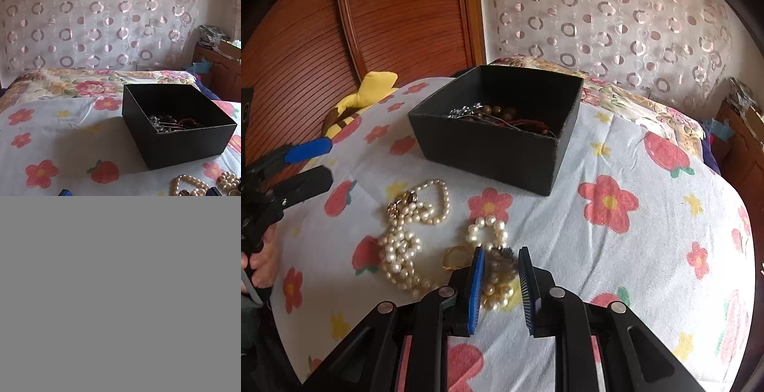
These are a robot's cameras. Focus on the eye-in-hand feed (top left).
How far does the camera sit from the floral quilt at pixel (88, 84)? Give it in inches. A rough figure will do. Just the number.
45

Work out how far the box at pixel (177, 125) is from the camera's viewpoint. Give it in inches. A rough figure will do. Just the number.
10

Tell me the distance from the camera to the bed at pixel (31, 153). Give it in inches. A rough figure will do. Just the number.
8

